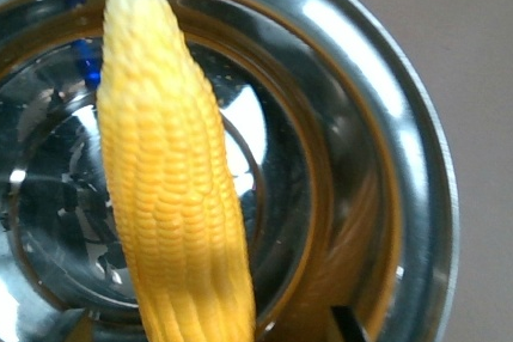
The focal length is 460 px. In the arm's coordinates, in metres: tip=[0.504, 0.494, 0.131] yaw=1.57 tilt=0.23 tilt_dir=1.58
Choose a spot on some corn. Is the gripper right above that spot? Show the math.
Corn: pixel (164, 158)
Going straight down, the gripper lands at: (208, 314)
Offset right in the picture ≈ -0.015 m
Offset up in the picture ≈ 0.059 m
Picture right, in the arm's axes = (cos(yaw), sin(yaw)) = (cos(1.57), sin(1.57)) = (0.001, 1.000)
Picture up, in the arm's axes = (-sin(yaw), cos(yaw)) = (-1.000, 0.001)
Move = offset right * picture right + offset up * picture up = -0.015 * (0.001, 1.000) + 0.059 * (-1.000, 0.001) = (-0.059, -0.015) m
New position = tip + move = (0.504, 0.494) + (-0.059, -0.015) = (0.445, 0.479) m
Distance to move = sqrt((-0.059)^2 + (-0.015)^2) = 0.061 m
Lined up (within 0.02 m)? 0.061 >= 0.02, so no
